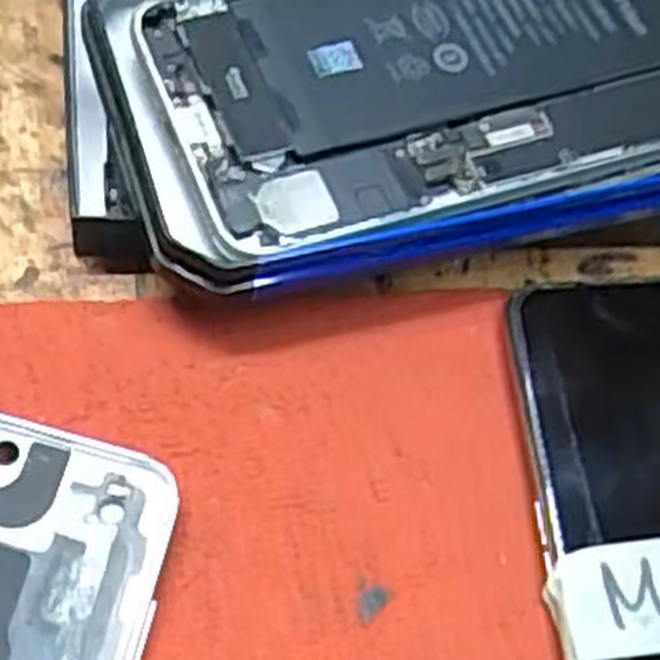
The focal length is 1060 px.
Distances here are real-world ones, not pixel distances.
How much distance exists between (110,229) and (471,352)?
0.091 m

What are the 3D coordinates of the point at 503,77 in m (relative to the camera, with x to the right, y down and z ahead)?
(0.041, -0.060, 0.266)

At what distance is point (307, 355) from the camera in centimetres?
25.1

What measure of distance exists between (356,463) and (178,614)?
2.08 inches

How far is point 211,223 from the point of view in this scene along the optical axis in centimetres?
23.2

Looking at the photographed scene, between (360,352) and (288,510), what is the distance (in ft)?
0.143

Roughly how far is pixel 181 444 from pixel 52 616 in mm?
49

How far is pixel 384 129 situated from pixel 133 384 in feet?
0.273

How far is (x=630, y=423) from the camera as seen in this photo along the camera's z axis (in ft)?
0.800

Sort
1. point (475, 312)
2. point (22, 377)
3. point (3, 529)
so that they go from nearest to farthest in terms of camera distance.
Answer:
point (3, 529) → point (22, 377) → point (475, 312)

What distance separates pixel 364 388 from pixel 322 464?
0.073ft

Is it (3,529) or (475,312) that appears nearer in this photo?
(3,529)

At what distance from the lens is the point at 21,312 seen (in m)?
0.243

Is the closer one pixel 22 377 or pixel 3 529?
pixel 3 529

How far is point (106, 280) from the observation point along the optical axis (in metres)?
0.255

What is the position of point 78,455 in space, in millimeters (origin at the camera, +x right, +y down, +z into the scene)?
(-53, 27, 219)

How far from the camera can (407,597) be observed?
0.743ft

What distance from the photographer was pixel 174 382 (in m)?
0.241

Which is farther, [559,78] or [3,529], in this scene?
[559,78]

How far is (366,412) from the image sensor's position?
0.806ft

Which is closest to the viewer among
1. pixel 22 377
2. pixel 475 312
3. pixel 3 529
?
pixel 3 529

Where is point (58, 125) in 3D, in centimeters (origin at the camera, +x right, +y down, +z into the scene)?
(-7.1, -5.3, 27.5)

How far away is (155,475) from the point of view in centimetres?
22.3
